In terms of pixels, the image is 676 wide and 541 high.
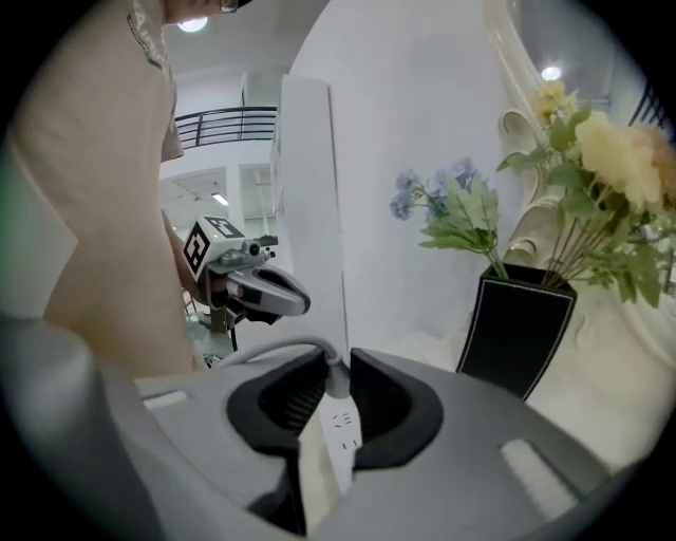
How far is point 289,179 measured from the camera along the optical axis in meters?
0.64

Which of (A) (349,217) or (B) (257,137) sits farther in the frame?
(B) (257,137)

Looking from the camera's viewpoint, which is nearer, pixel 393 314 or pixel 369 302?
pixel 393 314

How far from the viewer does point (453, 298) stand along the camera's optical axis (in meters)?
0.29

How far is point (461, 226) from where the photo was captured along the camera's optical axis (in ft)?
0.52

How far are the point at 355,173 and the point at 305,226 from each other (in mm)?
314

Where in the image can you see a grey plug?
(335,375)

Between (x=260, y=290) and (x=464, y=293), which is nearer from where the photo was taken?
(x=260, y=290)

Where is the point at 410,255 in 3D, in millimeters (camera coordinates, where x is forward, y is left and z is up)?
(401, -191, 36)

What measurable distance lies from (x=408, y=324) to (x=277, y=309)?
1.308 feet

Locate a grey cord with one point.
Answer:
[264,349]

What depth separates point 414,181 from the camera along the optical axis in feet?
0.71

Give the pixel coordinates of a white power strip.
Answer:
[340, 432]

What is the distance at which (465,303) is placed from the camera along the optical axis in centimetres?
26.9

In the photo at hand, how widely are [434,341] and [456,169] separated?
356mm

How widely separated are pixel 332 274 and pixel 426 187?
0.64m

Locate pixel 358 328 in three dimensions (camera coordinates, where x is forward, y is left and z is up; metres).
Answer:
(0.766, -0.101, -0.296)

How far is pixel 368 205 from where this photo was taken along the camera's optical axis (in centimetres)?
53.9

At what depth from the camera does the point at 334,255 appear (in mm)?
794

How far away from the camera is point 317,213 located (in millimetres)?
722
